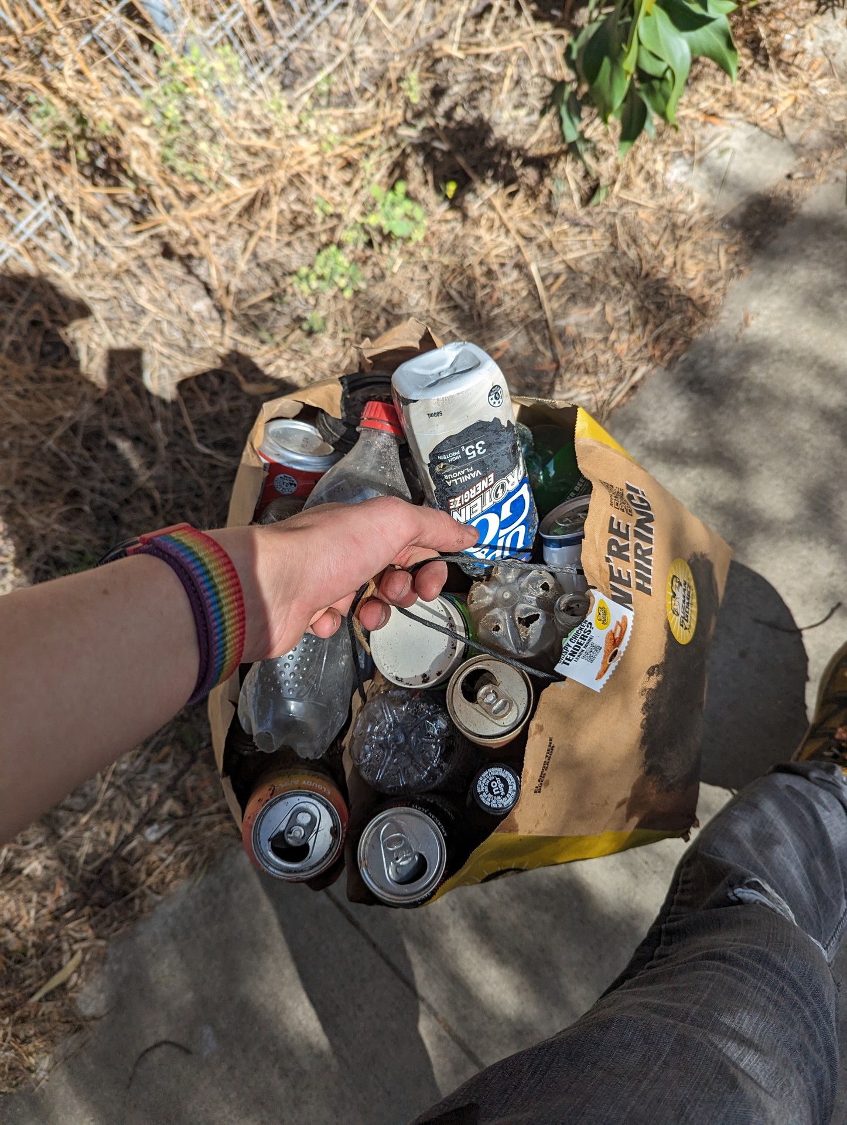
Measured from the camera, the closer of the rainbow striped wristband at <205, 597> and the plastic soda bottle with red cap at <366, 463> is the rainbow striped wristband.
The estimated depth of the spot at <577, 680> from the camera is 17.3 in.
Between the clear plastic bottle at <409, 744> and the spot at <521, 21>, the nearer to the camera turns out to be the clear plastic bottle at <409, 744>.
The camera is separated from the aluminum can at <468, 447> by 18.2 in.
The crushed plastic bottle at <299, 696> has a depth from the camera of 20.9 in.
